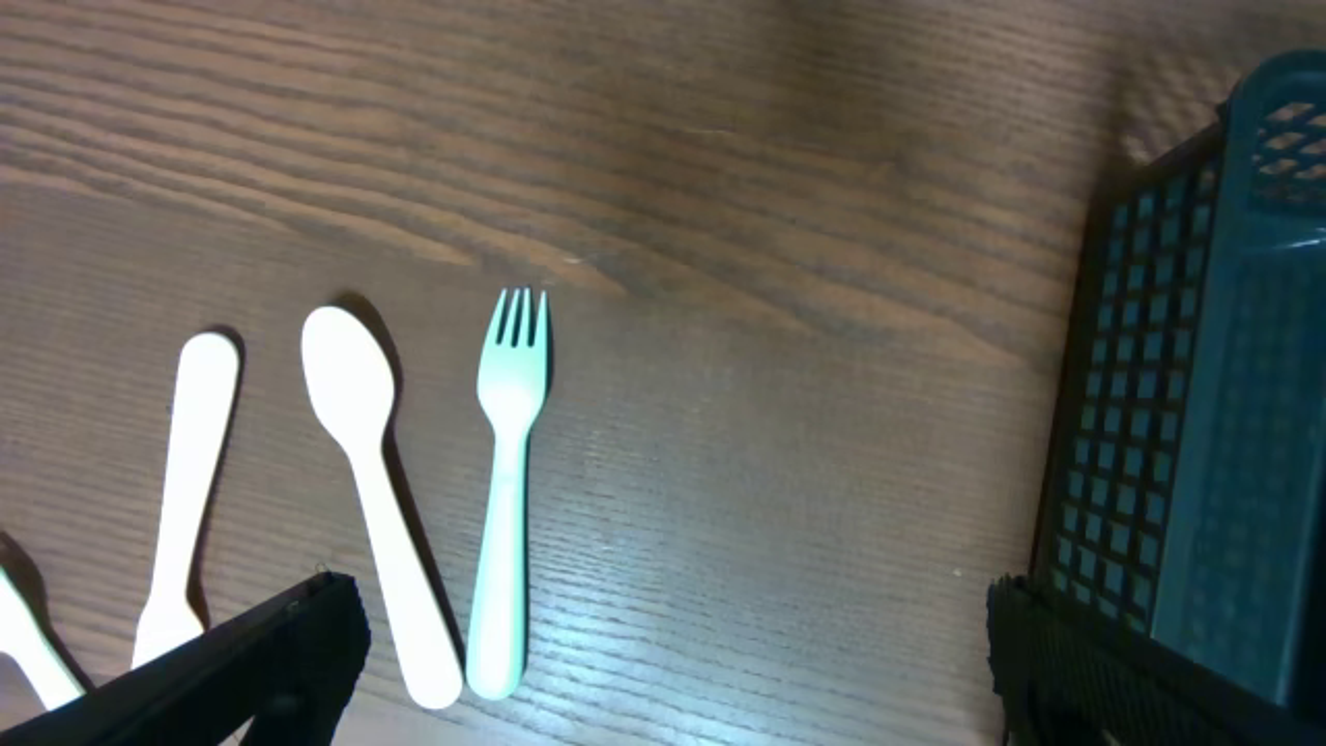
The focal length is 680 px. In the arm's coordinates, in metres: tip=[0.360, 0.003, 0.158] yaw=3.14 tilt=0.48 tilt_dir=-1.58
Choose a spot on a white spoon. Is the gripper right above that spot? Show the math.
White spoon: at (347, 369)
Spot straight below the gripper: (664, 471)
Gap right in the image ~ -0.123 m
Gap up in the image ~ 0.039 m
Image right, in the arm's axes = (cos(yaw), sin(yaw)) = (cos(3.14), sin(3.14)) = (-1.000, 0.002)
Image up, in the arm's axes = (-sin(yaw), cos(yaw)) = (-0.002, -1.000)
Move = gap right * image right + gap up * image up = -0.123 * (-1.000, 0.002) + 0.039 * (-0.002, -1.000) = (0.123, -0.039) m
Target = tip + move = (0.360, 0.003) + (0.123, -0.039) = (0.483, -0.036) m
Distance to move = sqrt(0.123**2 + (-0.039)**2) = 0.129 m
Lined up (within 0.02 m)? 0.129 >= 0.02, so no
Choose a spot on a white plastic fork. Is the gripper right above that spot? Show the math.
White plastic fork: at (512, 363)
Spot straight below the gripper: (664, 471)
Gap right in the image ~ -0.058 m
Gap up in the image ~ 0.042 m
Image right, in the arm's axes = (cos(yaw), sin(yaw)) = (cos(3.14), sin(3.14)) = (-1.000, 0.002)
Image up, in the arm's axes = (-sin(yaw), cos(yaw)) = (-0.002, -1.000)
Move = gap right * image right + gap up * image up = -0.058 * (-1.000, 0.002) + 0.042 * (-0.002, -1.000) = (0.058, -0.042) m
Target = tip + move = (0.360, 0.003) + (0.058, -0.042) = (0.418, -0.039) m
Distance to move = sqrt(0.058**2 + (-0.042)**2) = 0.072 m
Lined up (within 0.02 m)? 0.072 >= 0.02, so no
